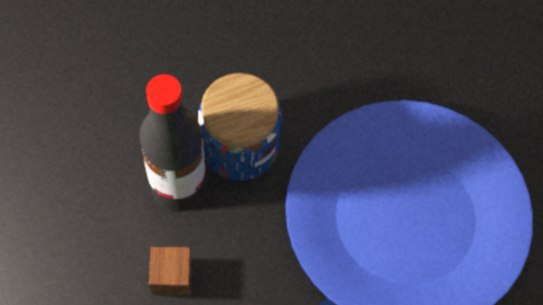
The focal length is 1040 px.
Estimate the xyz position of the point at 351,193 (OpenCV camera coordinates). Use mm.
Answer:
(85, 45, 1119)

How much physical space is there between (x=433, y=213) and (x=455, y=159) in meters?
0.066

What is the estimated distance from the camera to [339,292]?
3.473ft

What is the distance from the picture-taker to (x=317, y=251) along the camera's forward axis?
1.080 metres

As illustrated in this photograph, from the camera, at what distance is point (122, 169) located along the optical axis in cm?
112.8

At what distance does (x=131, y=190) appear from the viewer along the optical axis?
1.118 metres

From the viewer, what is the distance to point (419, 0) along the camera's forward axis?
4.008 ft

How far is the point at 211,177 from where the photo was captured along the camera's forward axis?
1.126 metres

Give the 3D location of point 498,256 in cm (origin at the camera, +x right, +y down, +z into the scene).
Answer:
(23.5, 10.8, 108.5)

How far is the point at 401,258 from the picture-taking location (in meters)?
1.092

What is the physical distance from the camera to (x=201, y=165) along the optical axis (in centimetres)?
104.3

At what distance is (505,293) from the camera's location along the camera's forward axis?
108.4cm

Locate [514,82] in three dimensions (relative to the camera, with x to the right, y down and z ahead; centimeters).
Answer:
(27.3, -7.9, 118.2)

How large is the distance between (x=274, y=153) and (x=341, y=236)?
113 millimetres
